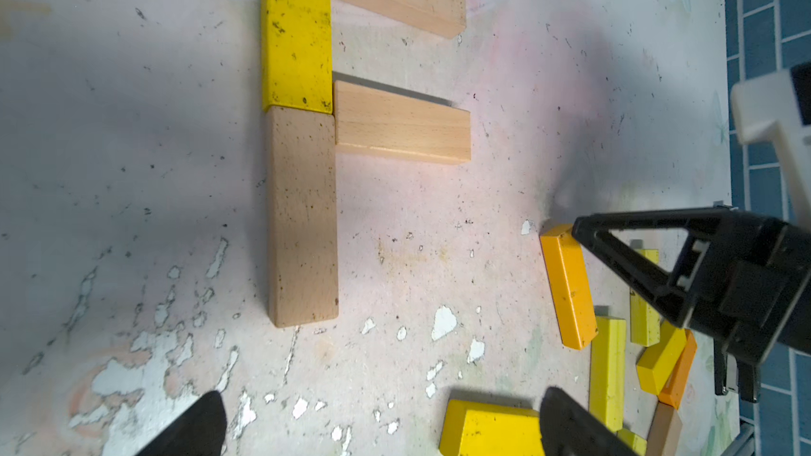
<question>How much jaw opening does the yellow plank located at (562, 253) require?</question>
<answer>2.9 cm.</answer>
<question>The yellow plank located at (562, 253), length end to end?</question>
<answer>9.2 cm.</answer>
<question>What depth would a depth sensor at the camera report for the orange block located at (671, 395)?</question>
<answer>34.2 cm.</answer>
